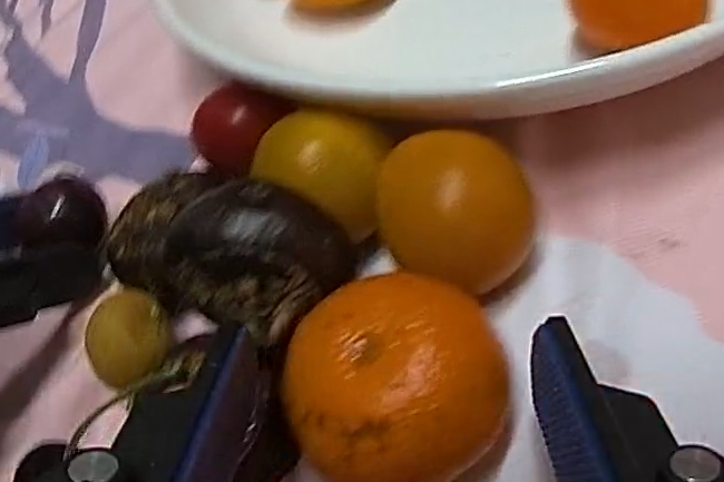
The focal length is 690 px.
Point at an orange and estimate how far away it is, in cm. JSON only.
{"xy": [398, 362], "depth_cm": 11.7}
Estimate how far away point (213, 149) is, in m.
0.188
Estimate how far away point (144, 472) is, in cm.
7.8
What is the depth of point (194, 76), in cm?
24.4
